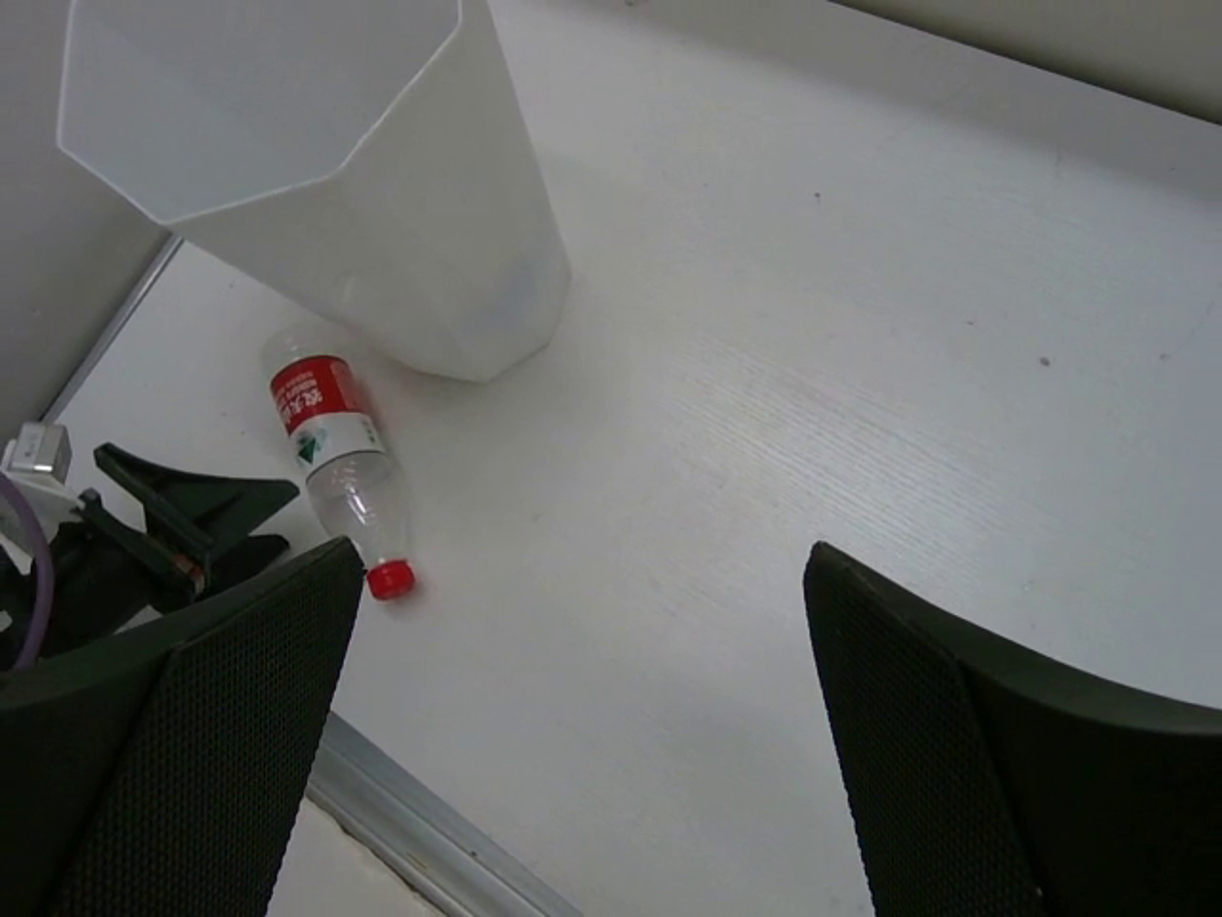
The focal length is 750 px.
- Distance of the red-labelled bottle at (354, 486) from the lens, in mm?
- 547mm
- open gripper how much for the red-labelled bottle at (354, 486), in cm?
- 6.0cm
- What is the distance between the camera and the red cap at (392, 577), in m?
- 0.533m
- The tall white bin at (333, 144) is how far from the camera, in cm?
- 51.4cm
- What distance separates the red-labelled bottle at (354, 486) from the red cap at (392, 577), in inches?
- 2.9in
